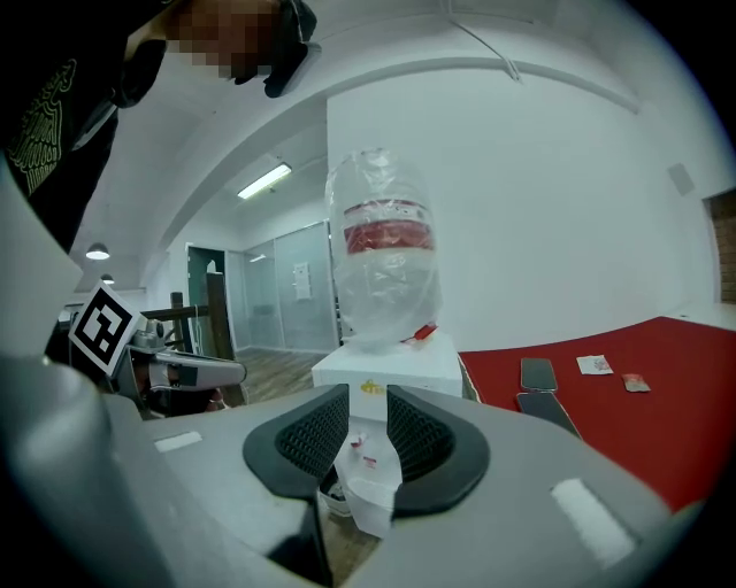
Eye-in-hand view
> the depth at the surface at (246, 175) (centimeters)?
roughly 219.1 cm
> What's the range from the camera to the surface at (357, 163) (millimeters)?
roughly 316 mm
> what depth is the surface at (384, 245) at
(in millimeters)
roughly 306 mm
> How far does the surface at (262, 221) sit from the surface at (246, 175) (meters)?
roughly 0.958 m
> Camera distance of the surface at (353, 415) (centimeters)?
roughly 31.1 cm
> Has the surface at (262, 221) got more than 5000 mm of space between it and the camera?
no
